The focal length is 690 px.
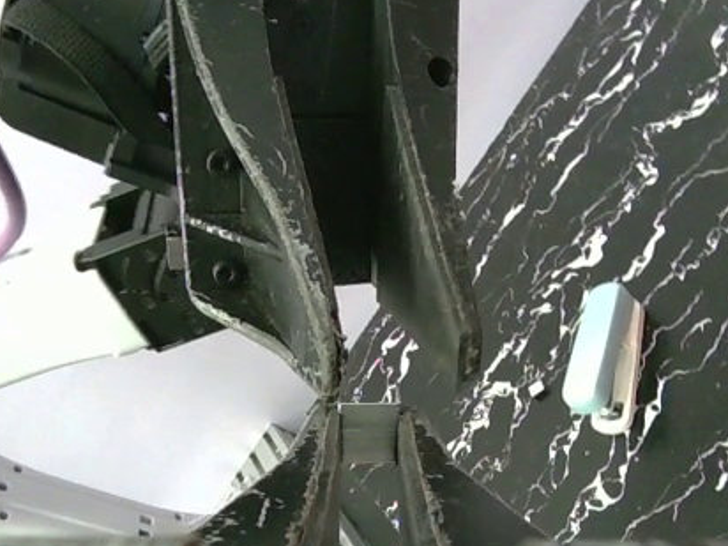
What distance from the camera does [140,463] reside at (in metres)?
0.786

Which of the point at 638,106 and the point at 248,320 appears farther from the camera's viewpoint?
the point at 638,106

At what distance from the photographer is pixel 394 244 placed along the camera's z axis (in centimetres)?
18.7

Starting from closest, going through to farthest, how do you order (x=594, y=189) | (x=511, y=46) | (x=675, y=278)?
(x=675, y=278) → (x=594, y=189) → (x=511, y=46)

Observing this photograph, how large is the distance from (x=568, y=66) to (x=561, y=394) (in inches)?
15.79

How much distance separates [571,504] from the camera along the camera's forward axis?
1.529ft

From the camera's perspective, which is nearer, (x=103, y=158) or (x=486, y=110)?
(x=103, y=158)

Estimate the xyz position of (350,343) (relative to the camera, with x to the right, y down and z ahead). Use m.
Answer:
(-0.015, 0.083, 0.805)

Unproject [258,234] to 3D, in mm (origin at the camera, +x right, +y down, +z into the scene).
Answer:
(-24, -9, 164)

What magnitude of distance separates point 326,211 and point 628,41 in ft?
1.990

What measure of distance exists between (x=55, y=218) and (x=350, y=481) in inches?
15.22

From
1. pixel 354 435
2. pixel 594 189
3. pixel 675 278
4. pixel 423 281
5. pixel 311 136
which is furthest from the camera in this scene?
pixel 594 189

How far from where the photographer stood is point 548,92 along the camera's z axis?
2.503 ft

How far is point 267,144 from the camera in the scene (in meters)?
0.155

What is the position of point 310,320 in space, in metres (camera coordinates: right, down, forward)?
(-0.011, 0.010, 0.141)

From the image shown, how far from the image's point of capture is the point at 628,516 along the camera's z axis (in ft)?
1.412

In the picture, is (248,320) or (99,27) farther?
(99,27)

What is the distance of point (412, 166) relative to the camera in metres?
0.169

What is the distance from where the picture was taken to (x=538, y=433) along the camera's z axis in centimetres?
52.2

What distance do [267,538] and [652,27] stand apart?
0.725m

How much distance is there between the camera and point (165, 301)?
0.302m

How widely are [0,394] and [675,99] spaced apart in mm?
706
